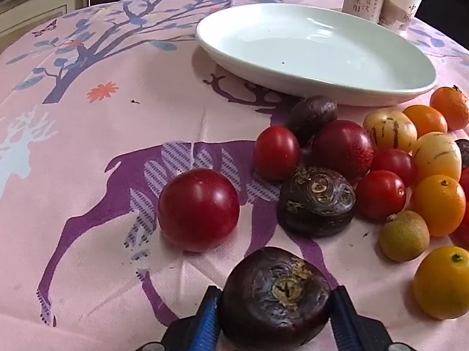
width of the dark brown fruit located at (275, 296)? A rough figure will do.
41 mm.
How far is the pink cloth located at (60, 151) from the white oval plate located at (297, 50)? A rough figure will do.
258 mm.
What's the depth of the dark chestnut located at (313, 111) in this frame? A rough figure will do.
174 mm.
The dark brown fruit located at (275, 296) vs the pink cloth located at (60, 151), which is nearer the lens?
The dark brown fruit.
